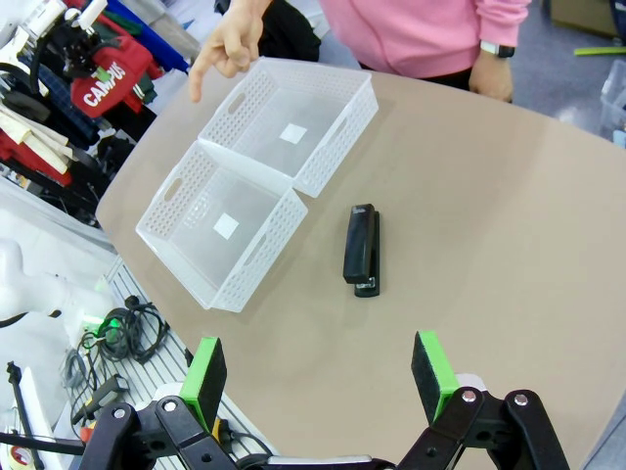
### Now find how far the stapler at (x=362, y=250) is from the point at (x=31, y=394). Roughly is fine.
roughly 119 centimetres

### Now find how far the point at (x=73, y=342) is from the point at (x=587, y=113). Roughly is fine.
roughly 218 centimetres

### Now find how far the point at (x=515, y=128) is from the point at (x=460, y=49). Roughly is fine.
roughly 19 centimetres

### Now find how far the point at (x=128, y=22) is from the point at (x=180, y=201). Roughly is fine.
roughly 158 centimetres

